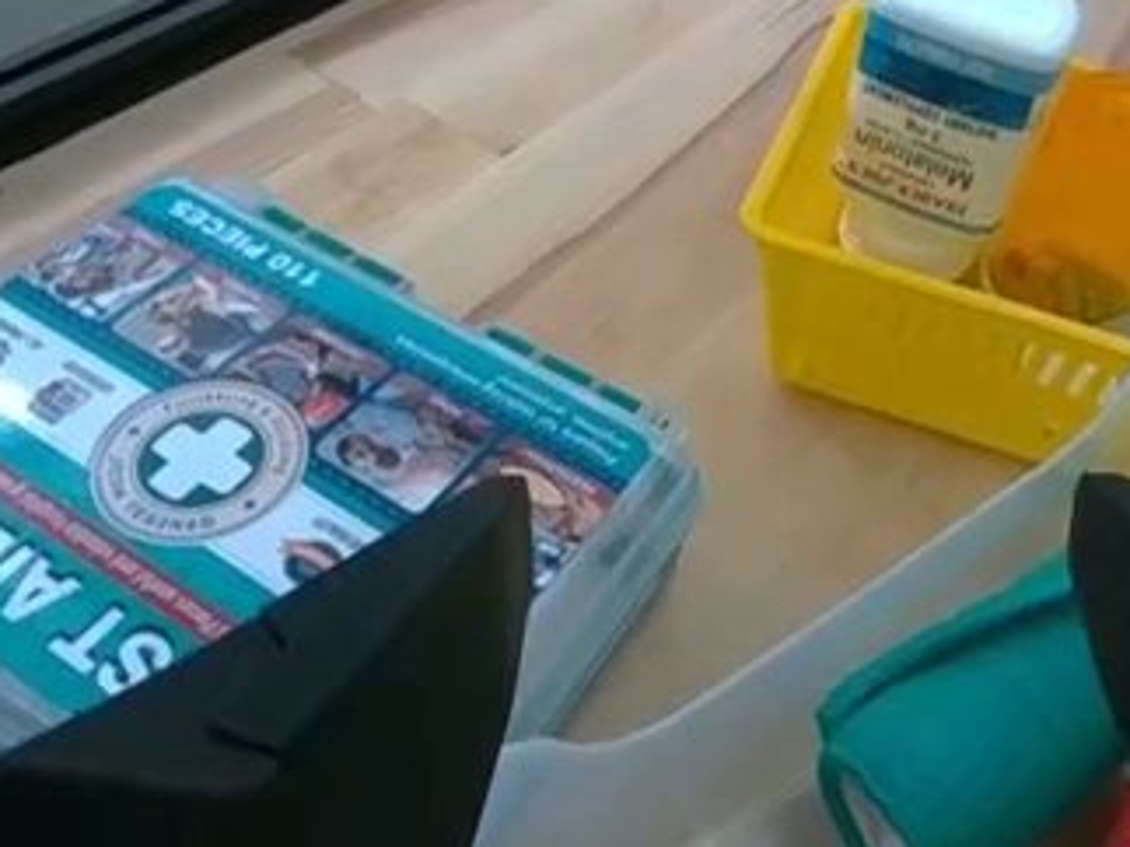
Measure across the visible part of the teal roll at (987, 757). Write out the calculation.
Actual size ≈ 4.2 cm
Edge pixels: (917, 634), (1038, 844)
Apparent size = √((1038 - 917)² + (844 - 634)²) = 242 px
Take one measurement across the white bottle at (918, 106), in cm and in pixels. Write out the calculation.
Actual size ≈ 4.4 cm
Edge pixels: (855, 85), (1027, 142)
Apparent size = √((1027 - 855)² + (142 - 85)²) = 181 px
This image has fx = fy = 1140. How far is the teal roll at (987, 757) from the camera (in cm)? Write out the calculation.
Distance from the camera = focal length · actual size / apparent size = 1140 · 4.2 / 242 = 19.8 cm
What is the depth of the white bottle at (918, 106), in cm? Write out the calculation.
Distance from the camera = focal length · actual size / apparent size = 1140 · 4.4 / 181 = 27.7 cm
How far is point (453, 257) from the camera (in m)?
0.308
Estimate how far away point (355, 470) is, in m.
0.198
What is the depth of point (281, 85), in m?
0.350
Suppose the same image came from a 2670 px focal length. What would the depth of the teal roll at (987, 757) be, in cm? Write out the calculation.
Distance from the camera = focal length · actual size / apparent size = 2670 · 4.2 / 242 = 46.3 cm
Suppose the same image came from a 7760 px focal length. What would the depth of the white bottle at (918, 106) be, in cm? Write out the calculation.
Distance from the camera = focal length · actual size / apparent size = 7760 · 4.4 / 181 = 188.6 cm
